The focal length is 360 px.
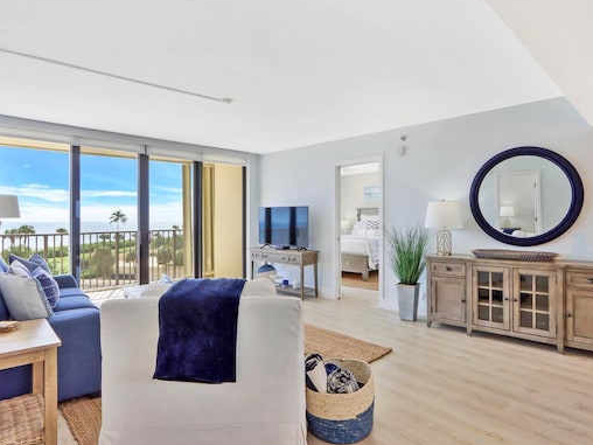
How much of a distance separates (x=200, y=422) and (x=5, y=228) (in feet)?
15.7

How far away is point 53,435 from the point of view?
67.6 inches

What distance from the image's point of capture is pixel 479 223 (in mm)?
3823

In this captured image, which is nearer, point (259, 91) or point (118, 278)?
point (259, 91)

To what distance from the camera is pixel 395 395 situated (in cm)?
245

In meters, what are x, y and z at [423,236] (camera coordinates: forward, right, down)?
(4.30, 1.55, 0.17)

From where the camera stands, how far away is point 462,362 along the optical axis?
295 centimetres

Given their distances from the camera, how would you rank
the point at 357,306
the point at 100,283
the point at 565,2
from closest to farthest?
the point at 565,2
the point at 357,306
the point at 100,283

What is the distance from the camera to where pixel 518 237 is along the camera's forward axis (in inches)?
141

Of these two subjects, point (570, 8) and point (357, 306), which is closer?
point (570, 8)

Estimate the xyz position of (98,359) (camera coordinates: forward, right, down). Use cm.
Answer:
(253, -132, 92)

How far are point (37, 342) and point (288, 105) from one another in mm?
2830

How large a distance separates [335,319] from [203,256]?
3012 millimetres

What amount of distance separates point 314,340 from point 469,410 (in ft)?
5.26

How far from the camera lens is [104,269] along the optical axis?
19.0 feet

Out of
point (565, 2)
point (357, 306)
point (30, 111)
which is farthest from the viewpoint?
point (357, 306)

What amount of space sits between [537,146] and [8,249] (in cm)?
648

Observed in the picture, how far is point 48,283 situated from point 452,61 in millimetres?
3295

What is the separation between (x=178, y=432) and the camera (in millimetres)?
1633

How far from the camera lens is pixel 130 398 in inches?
63.7

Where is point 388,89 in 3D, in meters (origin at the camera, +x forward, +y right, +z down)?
(3.13, 0.82, -1.19)

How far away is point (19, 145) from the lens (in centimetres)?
480
